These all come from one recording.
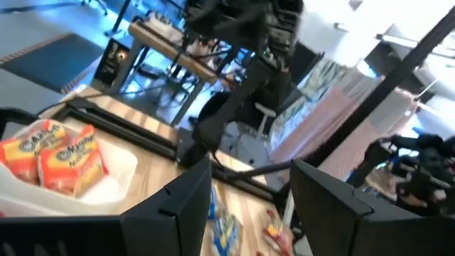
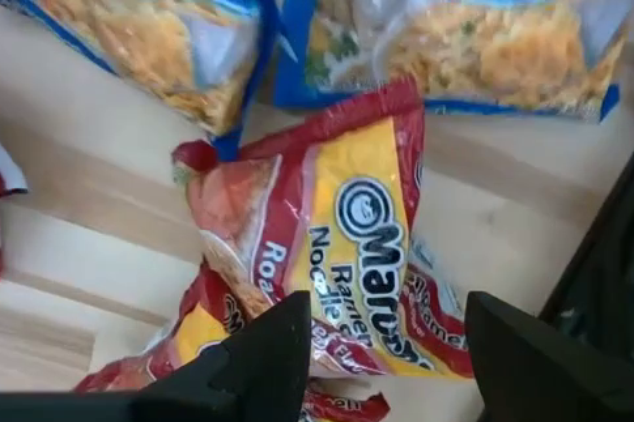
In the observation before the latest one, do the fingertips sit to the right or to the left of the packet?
right
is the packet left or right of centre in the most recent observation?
right
